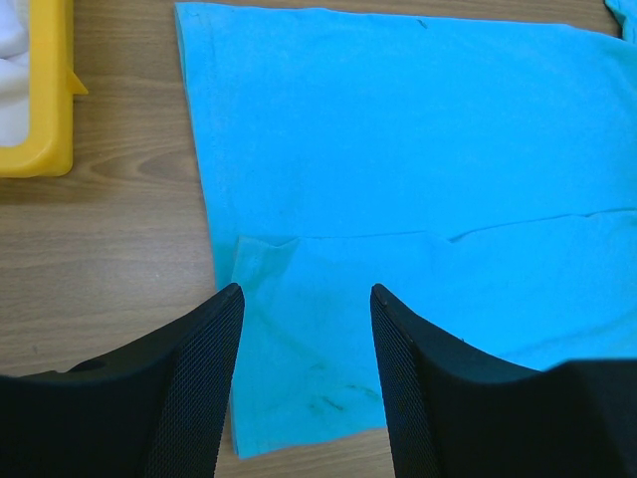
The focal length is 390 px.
the cloth at pixel x=540, y=293 along-axis offset from fingertips: 8.1 cm
the cloth at pixel x=540, y=293 lateral side relative to the gripper: right
